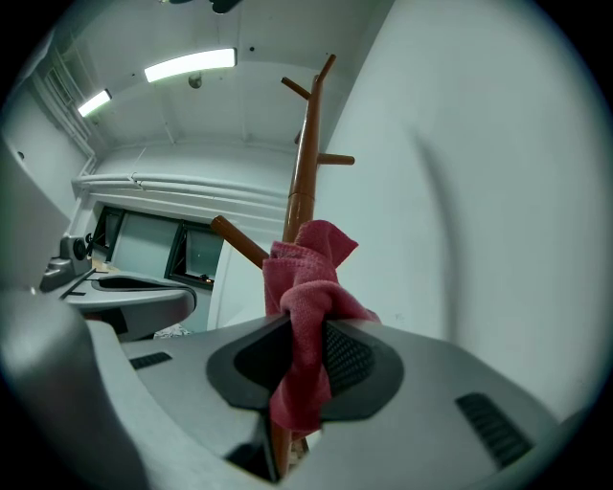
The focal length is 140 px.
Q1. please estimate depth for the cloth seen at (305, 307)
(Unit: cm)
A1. 9.2 centimeters

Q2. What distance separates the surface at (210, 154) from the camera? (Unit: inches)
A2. 78.4 inches

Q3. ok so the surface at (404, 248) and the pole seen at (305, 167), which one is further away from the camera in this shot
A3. the surface at (404, 248)

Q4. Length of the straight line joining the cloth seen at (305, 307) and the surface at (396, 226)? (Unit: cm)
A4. 34.8 centimeters

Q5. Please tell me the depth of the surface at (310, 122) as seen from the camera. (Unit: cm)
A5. 18.8 centimeters

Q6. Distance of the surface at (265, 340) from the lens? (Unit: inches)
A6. 2.7 inches

